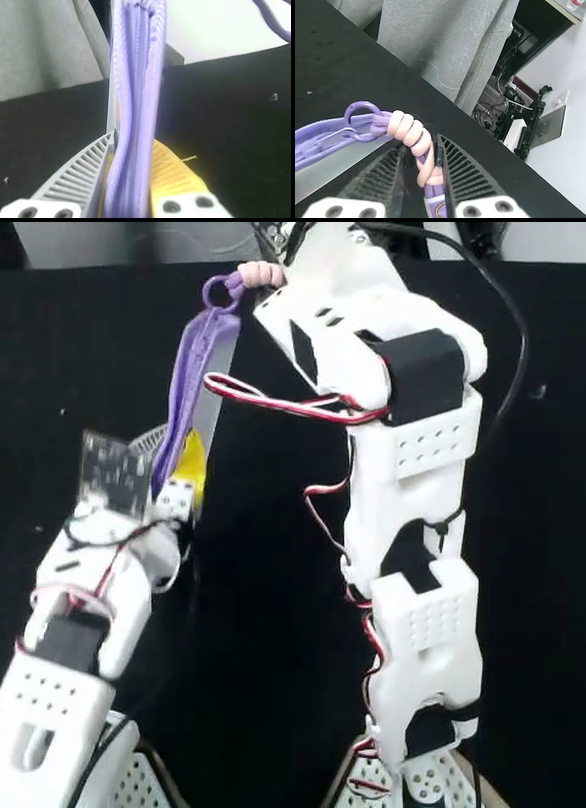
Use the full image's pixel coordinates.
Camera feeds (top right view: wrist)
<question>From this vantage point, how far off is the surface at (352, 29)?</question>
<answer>The depth is 0.461 m.</answer>
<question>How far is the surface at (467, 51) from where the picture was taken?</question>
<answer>0.541 m.</answer>
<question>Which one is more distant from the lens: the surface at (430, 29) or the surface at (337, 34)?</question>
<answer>The surface at (430, 29) is deeper.</answer>
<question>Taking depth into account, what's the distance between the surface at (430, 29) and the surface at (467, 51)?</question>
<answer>Close to 0.113 m.</answer>
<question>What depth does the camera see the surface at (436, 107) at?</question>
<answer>0.436 m from the camera.</answer>
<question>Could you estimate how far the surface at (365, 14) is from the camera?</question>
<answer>I'd say 0.520 m.</answer>
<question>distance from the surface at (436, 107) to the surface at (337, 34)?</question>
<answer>The distance is about 0.263 m.</answer>
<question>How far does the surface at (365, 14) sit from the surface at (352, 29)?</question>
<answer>Estimated: 0.084 m.</answer>
